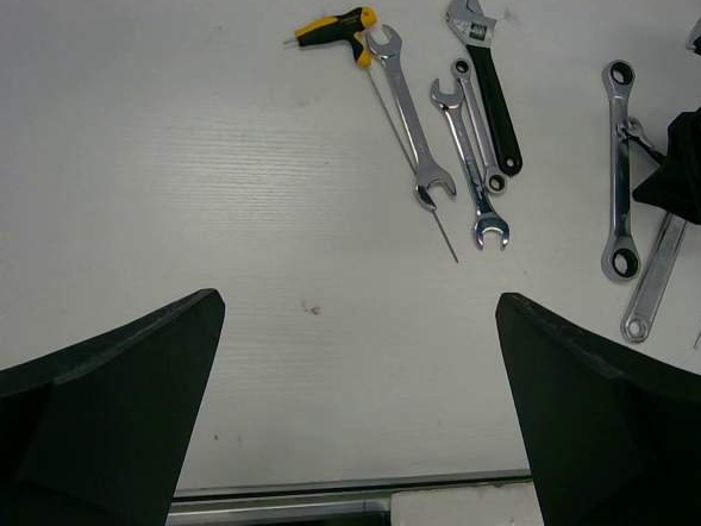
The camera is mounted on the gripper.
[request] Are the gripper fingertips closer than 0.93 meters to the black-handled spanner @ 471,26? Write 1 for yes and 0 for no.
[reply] 1
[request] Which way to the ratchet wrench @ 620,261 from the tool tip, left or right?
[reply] right
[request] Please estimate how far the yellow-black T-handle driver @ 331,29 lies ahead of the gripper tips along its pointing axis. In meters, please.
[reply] 0.335
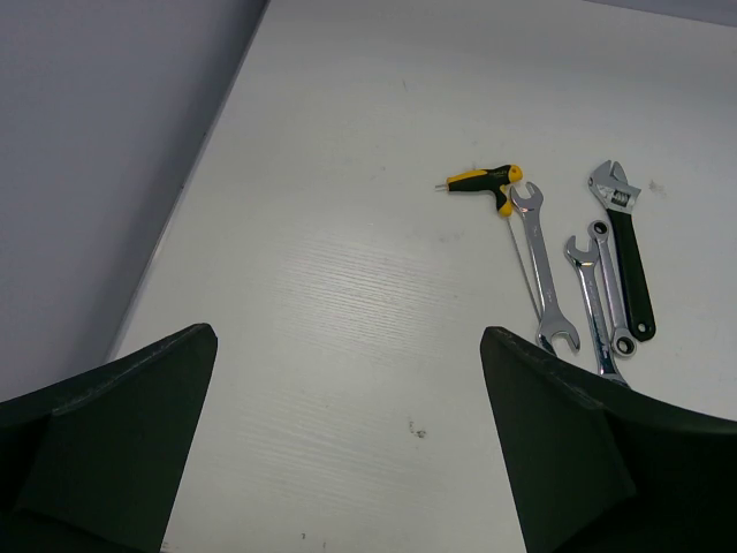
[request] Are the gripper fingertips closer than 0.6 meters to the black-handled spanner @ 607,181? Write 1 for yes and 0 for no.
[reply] 1
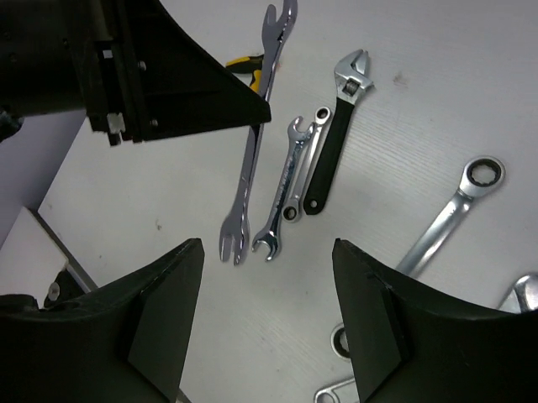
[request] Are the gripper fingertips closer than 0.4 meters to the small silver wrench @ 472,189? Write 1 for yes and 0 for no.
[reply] 1
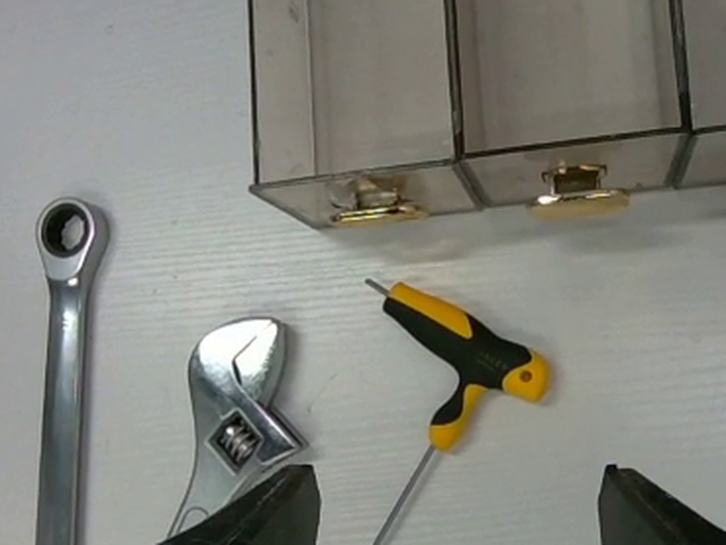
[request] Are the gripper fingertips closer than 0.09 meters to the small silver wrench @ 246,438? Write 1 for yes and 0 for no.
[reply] 0
